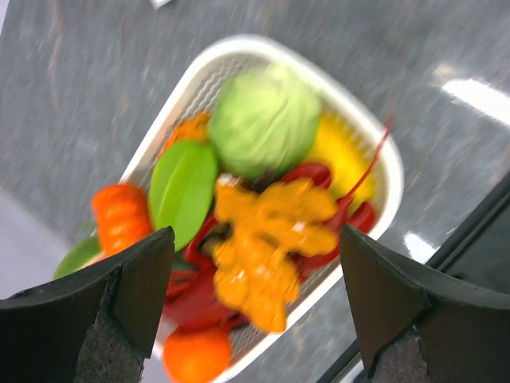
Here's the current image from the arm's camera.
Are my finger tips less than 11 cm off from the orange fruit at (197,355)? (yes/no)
no
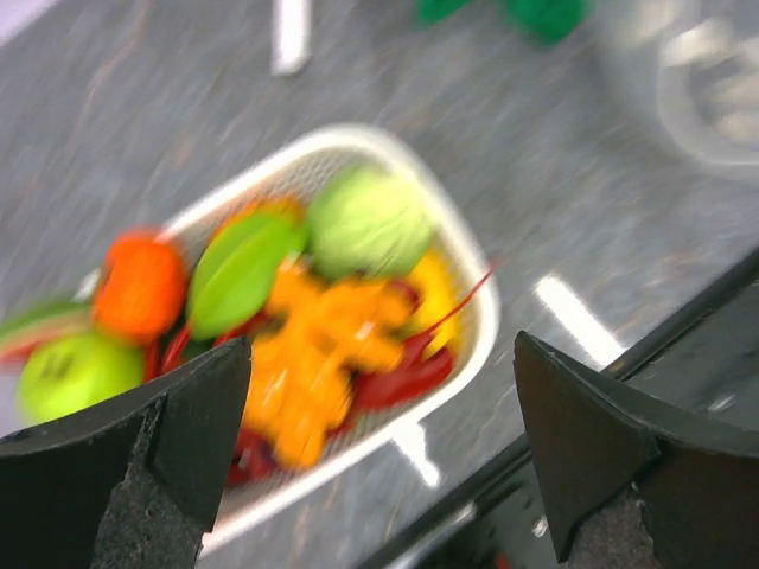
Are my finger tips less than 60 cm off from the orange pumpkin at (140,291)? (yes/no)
yes
